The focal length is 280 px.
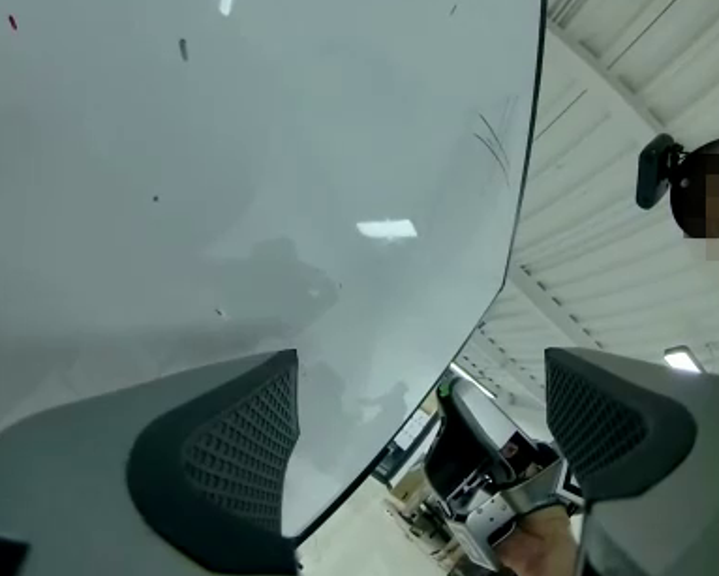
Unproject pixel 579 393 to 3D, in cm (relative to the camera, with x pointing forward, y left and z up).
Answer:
(6.3, -5.6, -3.2)

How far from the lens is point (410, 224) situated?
0.281 meters

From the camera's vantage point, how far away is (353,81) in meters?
0.150

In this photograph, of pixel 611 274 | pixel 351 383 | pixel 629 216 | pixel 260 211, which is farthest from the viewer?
pixel 611 274

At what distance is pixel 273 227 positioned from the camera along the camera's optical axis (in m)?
0.177

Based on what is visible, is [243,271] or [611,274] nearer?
[243,271]

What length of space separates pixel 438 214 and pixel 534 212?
2054 mm

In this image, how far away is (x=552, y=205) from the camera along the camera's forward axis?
1679mm

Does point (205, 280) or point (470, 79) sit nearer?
point (205, 280)

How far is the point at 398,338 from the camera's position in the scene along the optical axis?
16.21 inches

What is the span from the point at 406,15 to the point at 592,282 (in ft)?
8.552

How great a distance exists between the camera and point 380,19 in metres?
0.131

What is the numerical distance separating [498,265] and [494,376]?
15.856 feet

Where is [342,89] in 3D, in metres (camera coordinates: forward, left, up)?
(0.149, 0.016, 0.121)

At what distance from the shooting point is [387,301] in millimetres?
331

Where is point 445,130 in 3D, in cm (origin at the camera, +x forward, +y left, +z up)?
(23.7, -8.0, 15.3)

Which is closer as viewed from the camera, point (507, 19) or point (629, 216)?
point (507, 19)

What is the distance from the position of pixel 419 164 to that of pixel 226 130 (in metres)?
0.173

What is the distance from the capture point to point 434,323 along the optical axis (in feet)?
1.637

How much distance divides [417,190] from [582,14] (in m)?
1.600

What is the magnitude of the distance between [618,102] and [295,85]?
5.107 feet

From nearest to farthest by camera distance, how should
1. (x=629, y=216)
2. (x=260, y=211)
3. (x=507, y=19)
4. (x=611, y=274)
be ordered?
(x=260, y=211) < (x=507, y=19) < (x=629, y=216) < (x=611, y=274)

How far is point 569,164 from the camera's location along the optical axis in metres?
1.347
